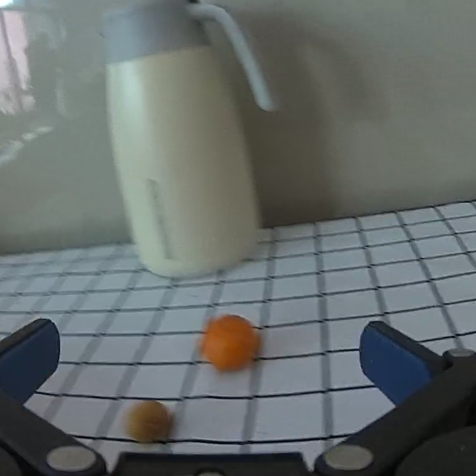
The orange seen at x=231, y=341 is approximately 4.0 centimeters in width.
